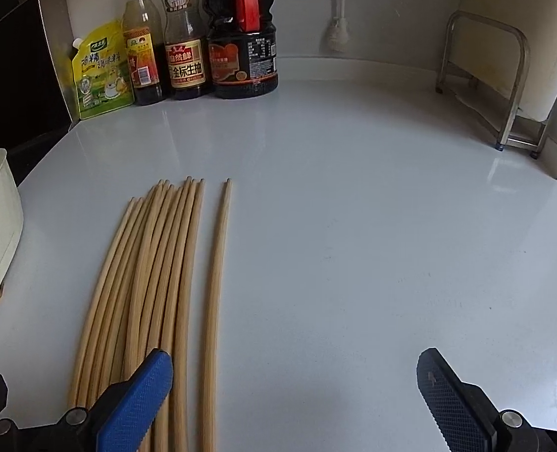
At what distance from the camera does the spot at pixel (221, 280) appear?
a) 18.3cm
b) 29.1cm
a)
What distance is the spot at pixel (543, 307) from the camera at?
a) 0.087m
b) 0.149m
b)
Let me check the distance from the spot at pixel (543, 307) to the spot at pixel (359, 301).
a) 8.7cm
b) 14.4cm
b)
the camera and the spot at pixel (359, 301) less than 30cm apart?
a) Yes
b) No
a)
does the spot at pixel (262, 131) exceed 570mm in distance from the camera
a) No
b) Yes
a)
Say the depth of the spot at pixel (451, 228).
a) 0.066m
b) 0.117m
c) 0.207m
c)
